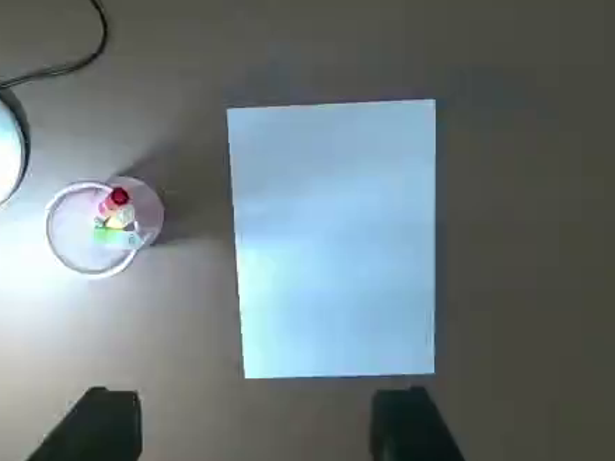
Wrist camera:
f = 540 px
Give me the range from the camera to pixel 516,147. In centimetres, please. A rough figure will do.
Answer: 56 centimetres.
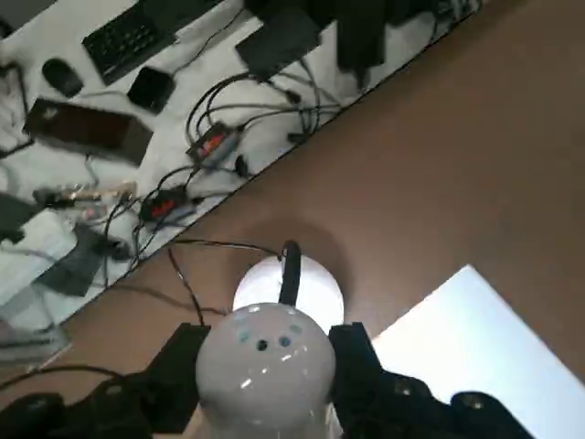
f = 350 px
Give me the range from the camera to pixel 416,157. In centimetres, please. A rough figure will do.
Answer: 59 centimetres.
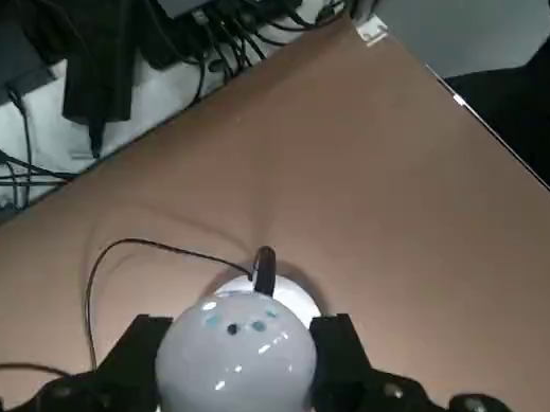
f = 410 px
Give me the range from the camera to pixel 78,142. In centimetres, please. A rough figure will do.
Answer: 54 centimetres.
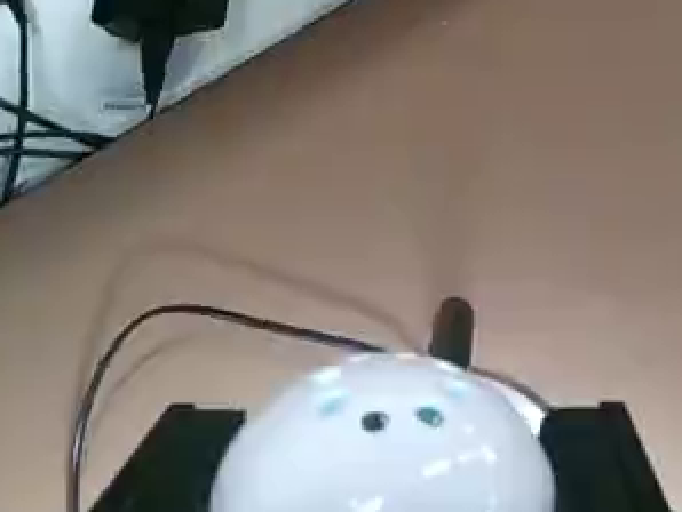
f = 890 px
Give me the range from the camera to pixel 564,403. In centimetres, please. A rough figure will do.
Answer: 46 centimetres.
